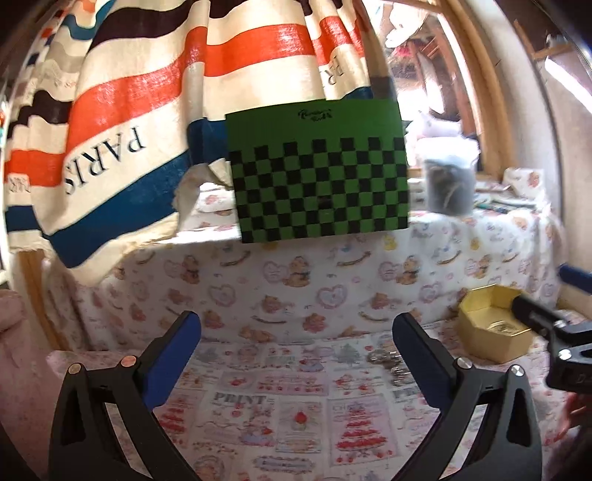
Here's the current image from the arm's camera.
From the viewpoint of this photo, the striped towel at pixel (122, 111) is 17.8 centimeters away.
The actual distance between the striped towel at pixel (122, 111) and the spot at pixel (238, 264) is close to 24.5 centimeters.
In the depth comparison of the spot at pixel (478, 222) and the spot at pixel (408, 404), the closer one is the spot at pixel (408, 404).
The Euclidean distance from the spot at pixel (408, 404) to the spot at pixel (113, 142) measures 41.4 centimeters.
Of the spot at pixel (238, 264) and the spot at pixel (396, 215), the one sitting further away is the spot at pixel (238, 264).
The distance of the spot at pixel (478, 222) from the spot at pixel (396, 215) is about 13.8 centimeters.
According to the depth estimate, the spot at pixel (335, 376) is 20.7 centimeters from the camera.
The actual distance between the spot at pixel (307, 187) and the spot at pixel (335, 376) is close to 19.3 centimeters.
